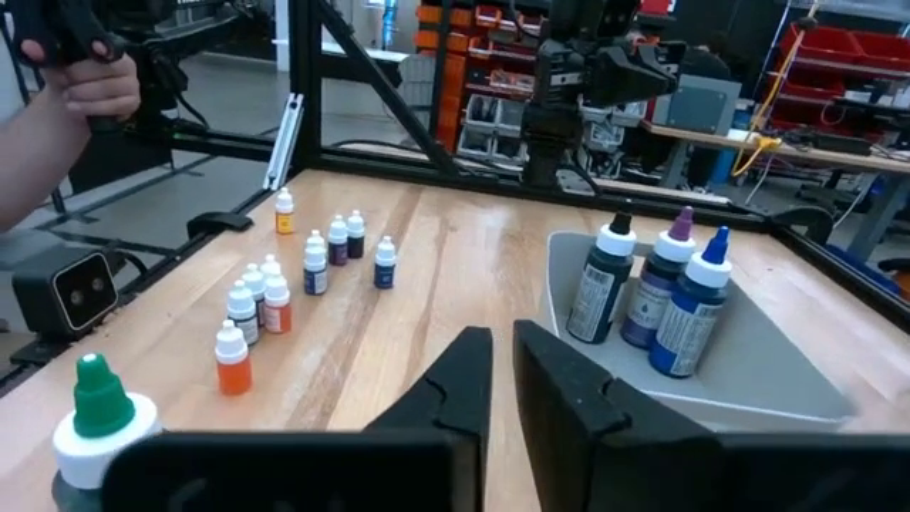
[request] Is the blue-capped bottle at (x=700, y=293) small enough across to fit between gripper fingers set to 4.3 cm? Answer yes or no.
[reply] Yes.
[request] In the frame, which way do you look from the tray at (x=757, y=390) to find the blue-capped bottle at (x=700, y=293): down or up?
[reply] up
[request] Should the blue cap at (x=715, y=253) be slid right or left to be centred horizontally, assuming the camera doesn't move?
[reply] left
